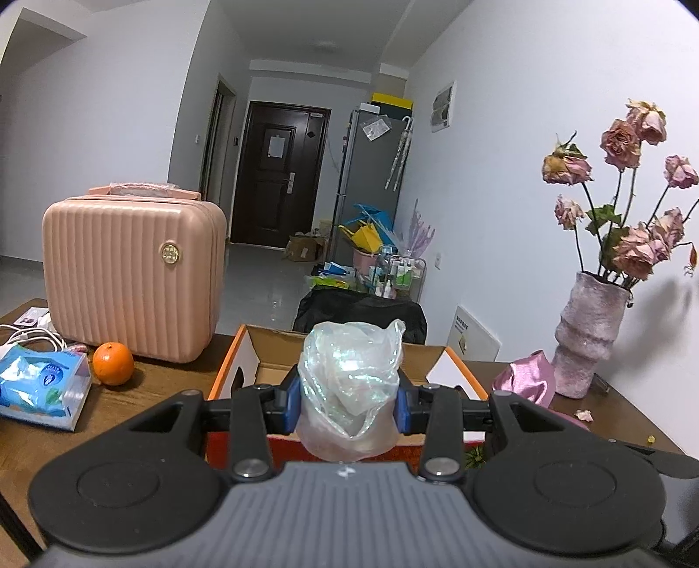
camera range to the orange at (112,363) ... 13.4 in
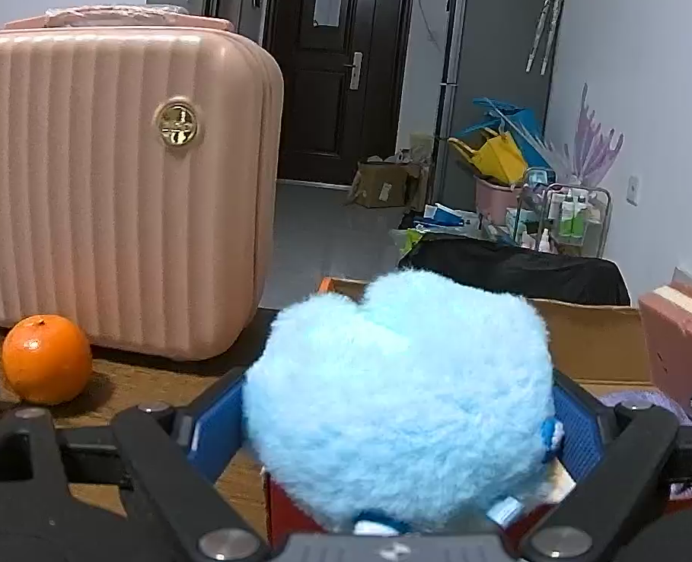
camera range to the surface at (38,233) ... 14.4 in
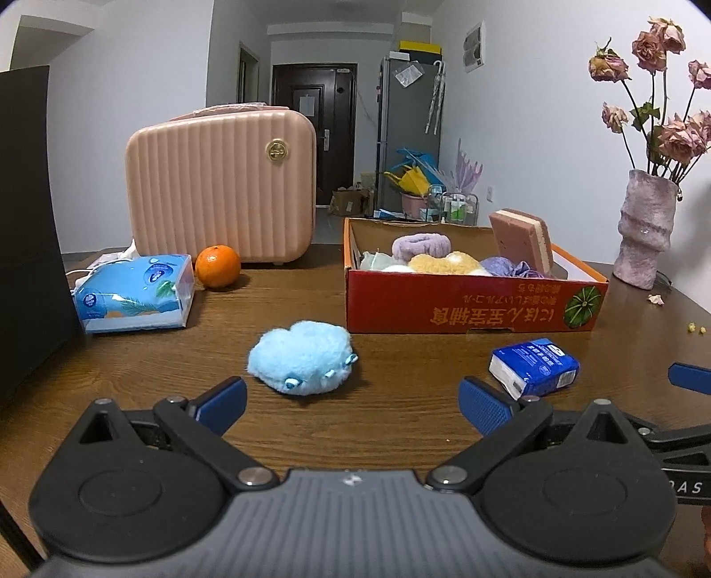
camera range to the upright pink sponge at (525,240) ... 14.6 in
